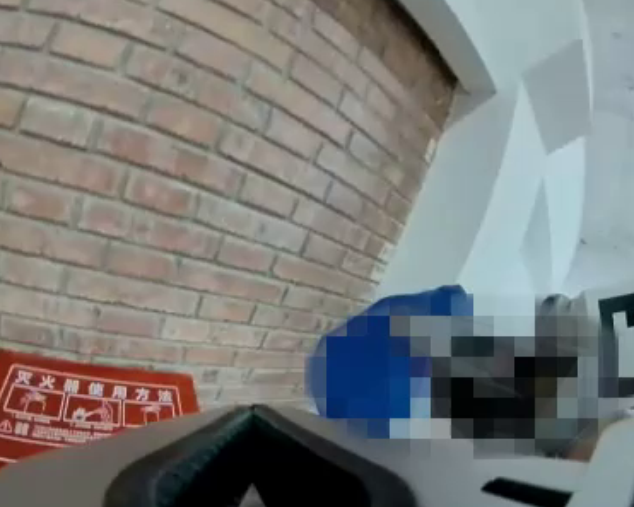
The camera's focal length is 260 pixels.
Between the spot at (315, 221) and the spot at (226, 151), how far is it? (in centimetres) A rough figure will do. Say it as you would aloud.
Twenty-three centimetres

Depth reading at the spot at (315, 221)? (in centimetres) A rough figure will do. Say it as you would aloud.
Fifty-five centimetres

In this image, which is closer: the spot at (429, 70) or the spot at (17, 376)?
The spot at (17, 376)

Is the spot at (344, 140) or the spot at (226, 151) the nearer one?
The spot at (226, 151)

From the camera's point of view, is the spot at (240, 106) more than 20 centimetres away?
Yep

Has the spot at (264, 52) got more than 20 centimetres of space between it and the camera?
Yep

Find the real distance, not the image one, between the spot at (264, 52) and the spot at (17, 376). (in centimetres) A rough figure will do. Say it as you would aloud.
Sixty-six centimetres

